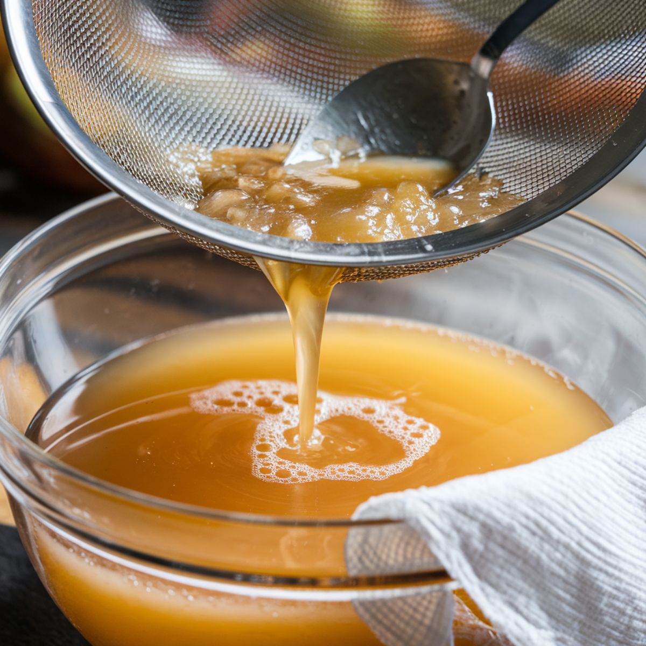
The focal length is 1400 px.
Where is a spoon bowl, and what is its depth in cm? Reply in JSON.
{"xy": [407, 114], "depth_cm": 45.0}
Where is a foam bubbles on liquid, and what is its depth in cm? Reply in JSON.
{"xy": [328, 409], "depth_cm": 45.2}
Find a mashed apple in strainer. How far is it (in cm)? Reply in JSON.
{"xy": [344, 196], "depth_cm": 41.6}
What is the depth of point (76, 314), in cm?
47.4
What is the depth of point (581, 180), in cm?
39.1
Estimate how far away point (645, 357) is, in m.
0.439
